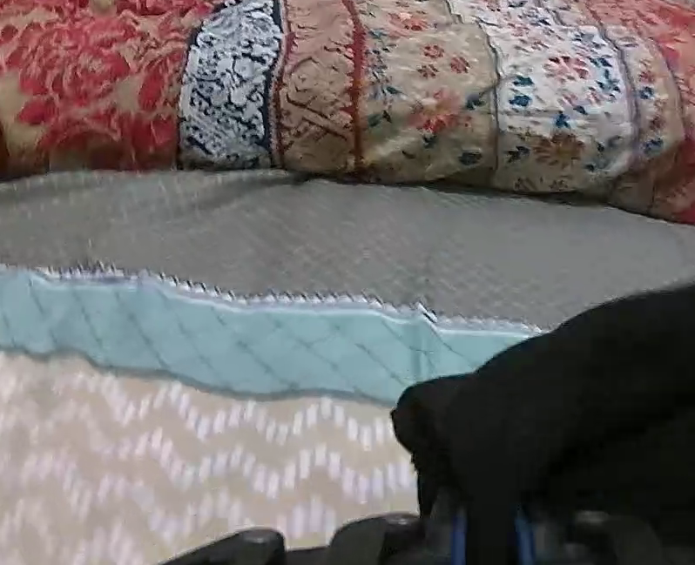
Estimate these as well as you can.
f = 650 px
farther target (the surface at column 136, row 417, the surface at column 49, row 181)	The surface at column 49, row 181.
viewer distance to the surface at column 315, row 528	9.8 inches.
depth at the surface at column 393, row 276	16.6 inches.
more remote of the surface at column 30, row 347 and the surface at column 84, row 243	The surface at column 84, row 243.
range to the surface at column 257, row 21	22.1 inches.
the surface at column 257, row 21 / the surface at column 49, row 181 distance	9.1 inches.
